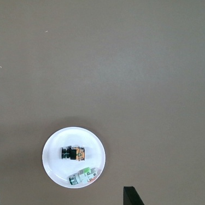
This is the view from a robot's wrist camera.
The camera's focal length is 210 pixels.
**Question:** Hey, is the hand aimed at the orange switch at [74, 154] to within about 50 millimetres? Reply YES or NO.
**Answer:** NO

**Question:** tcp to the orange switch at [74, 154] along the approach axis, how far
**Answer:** 0.429 metres

